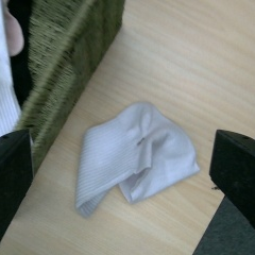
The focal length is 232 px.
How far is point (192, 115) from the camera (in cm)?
25.2
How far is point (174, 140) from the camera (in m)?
0.24
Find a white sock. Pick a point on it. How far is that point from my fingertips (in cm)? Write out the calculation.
Where the fingertips would meet: at (119, 140), depth ≈ 11.2 cm
White sock: at (134, 154), depth ≈ 22.0 cm
Forward = object depth - fingertip depth = 22.0 - 11.2 = 10.8 cm
Right of the fingertips ≈ 2.2 cm
Down from the fingertips ≈ 1.9 cm
Straight-line distance = √(forward² + right² + down²) = √(10.8² + 2.2² + 1.9²) = 11.2 cm
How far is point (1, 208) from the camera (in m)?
0.07
